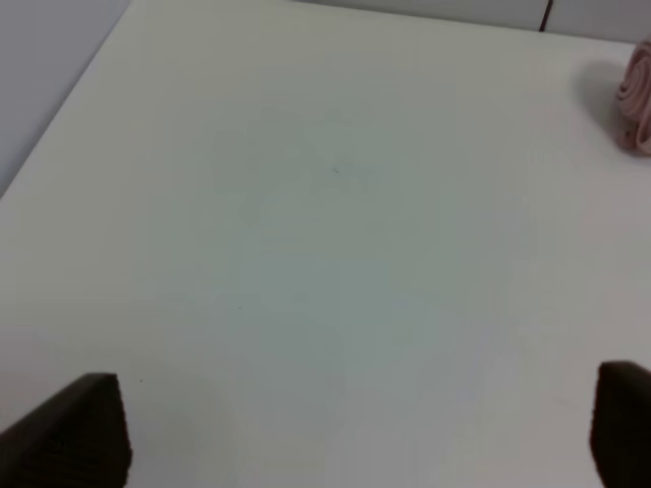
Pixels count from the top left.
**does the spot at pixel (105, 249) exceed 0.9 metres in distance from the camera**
No.

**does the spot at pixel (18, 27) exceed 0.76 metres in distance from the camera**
No.

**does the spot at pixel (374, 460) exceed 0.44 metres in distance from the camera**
No.

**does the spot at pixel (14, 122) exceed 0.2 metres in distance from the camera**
Yes.

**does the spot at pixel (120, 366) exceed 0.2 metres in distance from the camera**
Yes.

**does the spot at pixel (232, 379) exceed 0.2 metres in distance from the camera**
Yes.

